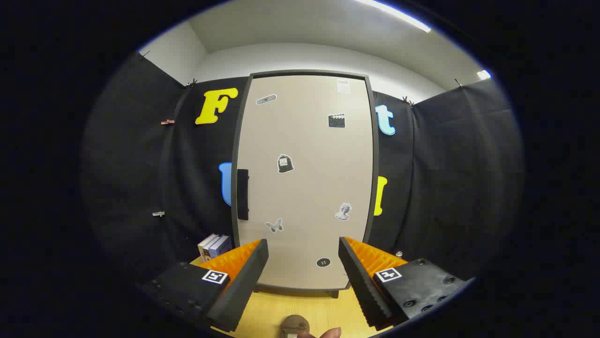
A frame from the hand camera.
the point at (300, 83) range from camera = 372 millimeters
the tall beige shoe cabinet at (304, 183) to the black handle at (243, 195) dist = 167 millimeters
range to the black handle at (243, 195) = 383 millimeters
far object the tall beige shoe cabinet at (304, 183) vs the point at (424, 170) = the point at (424, 170)
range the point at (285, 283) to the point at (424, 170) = 1147 millimeters
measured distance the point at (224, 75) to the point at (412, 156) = 1652 millimeters
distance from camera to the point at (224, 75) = 838 millimeters
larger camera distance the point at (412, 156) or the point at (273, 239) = the point at (412, 156)
